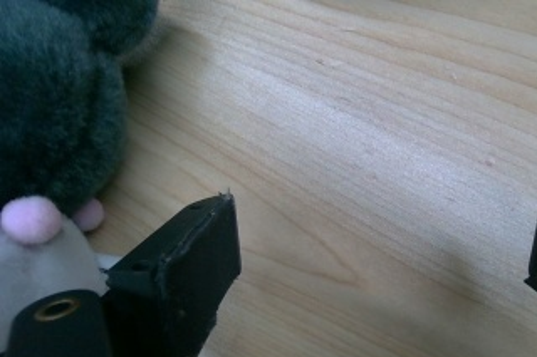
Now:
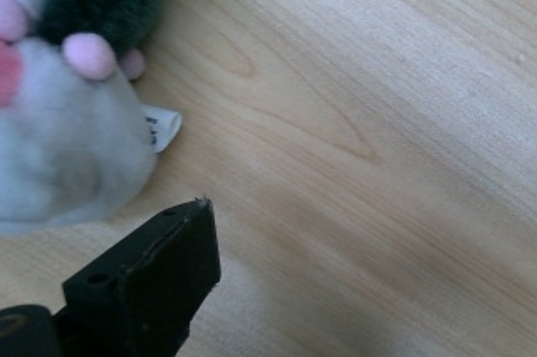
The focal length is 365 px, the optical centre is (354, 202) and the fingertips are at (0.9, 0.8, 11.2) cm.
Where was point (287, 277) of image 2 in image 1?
out of view
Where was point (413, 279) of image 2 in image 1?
out of view
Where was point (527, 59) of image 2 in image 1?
[498, 161]
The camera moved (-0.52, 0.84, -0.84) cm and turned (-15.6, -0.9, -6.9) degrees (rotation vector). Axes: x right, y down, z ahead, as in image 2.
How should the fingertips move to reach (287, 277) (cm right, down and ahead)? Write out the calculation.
Same point in image 1: out of view, so can't triangulate
Estimated depth ≈ 12.4 cm
Right of the camera = (x − centre x) × depth / focal length = (287 − 354) × 12.4 / 365 = -2.3 cm
Down from the camera = (y − centre y) × depth / focal length = (277 − 202) × 12.4 / 365 = 2.5 cm
Offset = (right, down, depth) − fingertips = (-2.3, 2.5, 12.4) − (0.9, 0.8, 11.2) = (-3.2, 1.7, 1.2) cm
Between the fingers? no
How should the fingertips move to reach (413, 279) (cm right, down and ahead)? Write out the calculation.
Same point in image 1: out of view, so can't triangulate
Estimated depth ≈ 12.8 cm
Right of the camera = (x − centre x) × depth / focal length = (413 − 354) × 12.8 / 365 = 2.1 cm
Down from the camera = (y − centre y) × depth / focal length = (279 − 202) × 12.8 / 365 = 2.7 cm
Offset = (right, down, depth) − fingertips = (2.1, 2.7, 12.8) − (0.9, 0.8, 11.2) = (1.2, 1.9, 1.6) cm
Between the fingers? no
